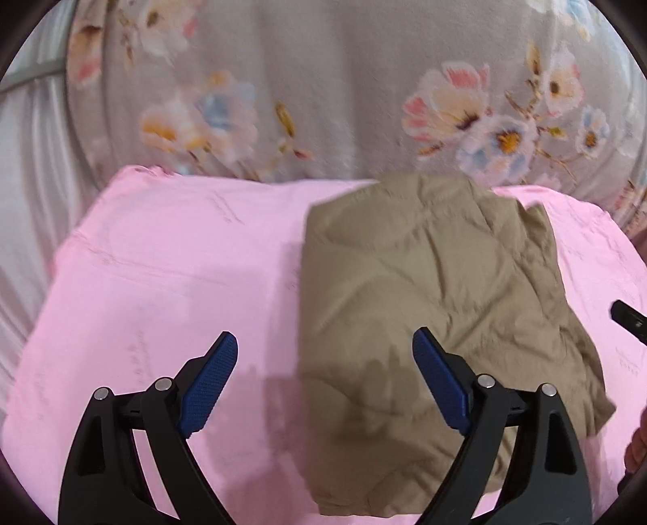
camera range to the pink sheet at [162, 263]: 29.7 cm.
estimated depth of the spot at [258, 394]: 20.1 cm.
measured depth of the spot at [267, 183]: 49.4 cm.
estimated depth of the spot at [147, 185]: 41.1 cm.
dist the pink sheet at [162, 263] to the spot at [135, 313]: 8.2 cm.
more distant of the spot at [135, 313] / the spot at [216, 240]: The spot at [216, 240].
